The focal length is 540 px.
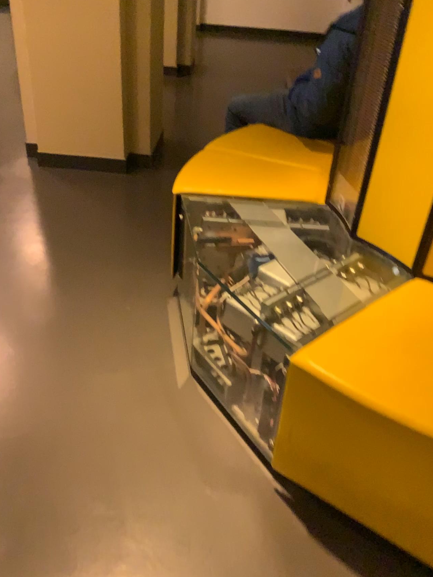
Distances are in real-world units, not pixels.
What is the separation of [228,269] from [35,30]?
212cm

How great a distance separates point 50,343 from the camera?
6.76 ft

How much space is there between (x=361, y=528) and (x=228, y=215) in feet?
3.72

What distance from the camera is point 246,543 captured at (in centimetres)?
144

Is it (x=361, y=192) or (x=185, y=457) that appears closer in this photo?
(x=185, y=457)

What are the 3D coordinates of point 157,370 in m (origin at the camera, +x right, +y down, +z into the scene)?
(-0.22, 0.30, 1.99)

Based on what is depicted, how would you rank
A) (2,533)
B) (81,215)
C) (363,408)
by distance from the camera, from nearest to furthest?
1. (363,408)
2. (2,533)
3. (81,215)

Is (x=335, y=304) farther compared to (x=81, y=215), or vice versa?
(x=81, y=215)

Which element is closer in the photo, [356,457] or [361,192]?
[356,457]

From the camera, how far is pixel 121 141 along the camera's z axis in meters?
3.33

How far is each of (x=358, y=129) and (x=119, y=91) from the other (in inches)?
70.2

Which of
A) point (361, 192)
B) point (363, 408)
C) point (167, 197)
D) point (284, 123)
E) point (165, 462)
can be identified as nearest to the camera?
point (363, 408)

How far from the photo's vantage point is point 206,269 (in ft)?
6.29

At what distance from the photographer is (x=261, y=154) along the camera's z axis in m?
2.50

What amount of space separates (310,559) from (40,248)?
187 cm

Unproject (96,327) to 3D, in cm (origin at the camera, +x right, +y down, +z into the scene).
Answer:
(-48, 16, 216)

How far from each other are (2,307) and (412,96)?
66.9 inches

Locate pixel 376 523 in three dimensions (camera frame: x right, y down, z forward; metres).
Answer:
(0.40, 0.59, 1.36)

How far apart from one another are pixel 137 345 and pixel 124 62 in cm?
182

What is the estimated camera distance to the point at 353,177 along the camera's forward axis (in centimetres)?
194

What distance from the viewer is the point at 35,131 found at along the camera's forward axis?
11.1ft

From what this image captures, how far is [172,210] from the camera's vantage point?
2.24m

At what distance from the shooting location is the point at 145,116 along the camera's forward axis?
10.9ft
